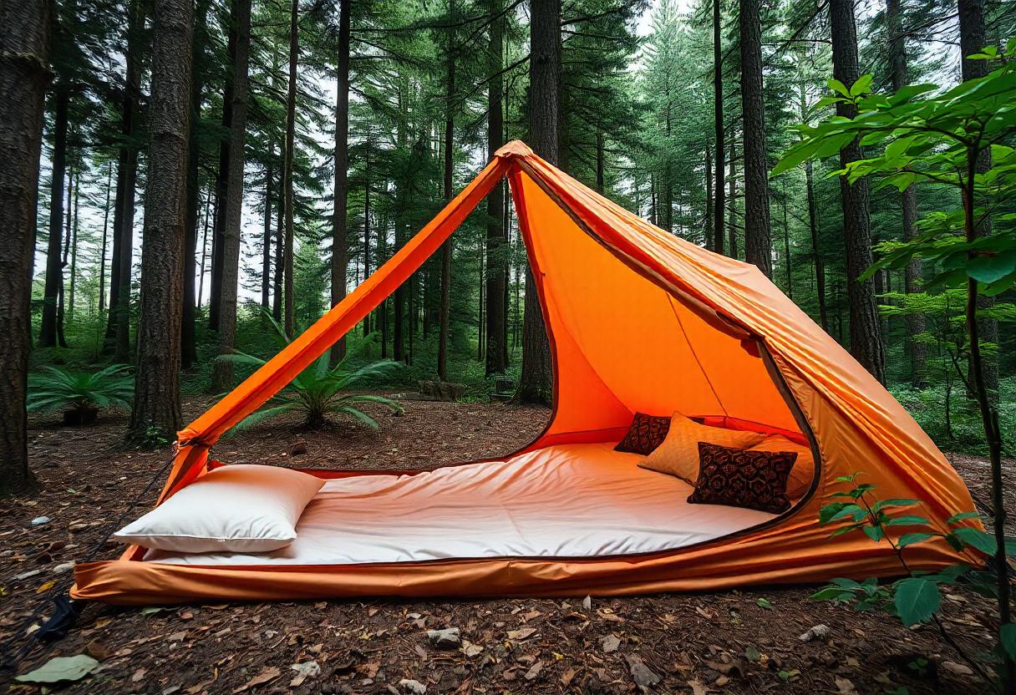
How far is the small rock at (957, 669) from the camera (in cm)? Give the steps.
Edges: (940, 664), (973, 673)
True span: about 9.5 cm
Span in pixels = sqrt((973 - 940)^2 + (673 - 664)^2) = 34 px
Focal length: about 440 px
Distance = focal length * true span / span in pixels = 440 * 9.5 / 34 = 122.9 cm
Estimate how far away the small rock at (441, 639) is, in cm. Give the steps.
Edges: (428, 637), (460, 634)
True span: about 10.4 cm
Span in pixels = sqrt((460 - 428)^2 + (637 - 634)^2) = 32 px
Distance = focal length * true span / span in pixels = 440 * 10.4 / 32 = 143.0 cm
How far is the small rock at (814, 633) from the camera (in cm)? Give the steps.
Edges: (798, 636), (830, 631)
True span: about 10.3 cm
Span in pixels = sqrt((830 - 798)^2 + (636 - 631)^2) = 32 px
Distance = focal length * true span / span in pixels = 440 * 10.3 / 32 = 141.6 cm
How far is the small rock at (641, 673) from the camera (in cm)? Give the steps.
Edges: (626, 655), (656, 685)
True span: about 12.2 cm
Span in pixels = sqrt((656 - 626)^2 + (685 - 655)^2) = 42 px
Distance = focal length * true span / span in pixels = 440 * 12.2 / 42 = 127.8 cm
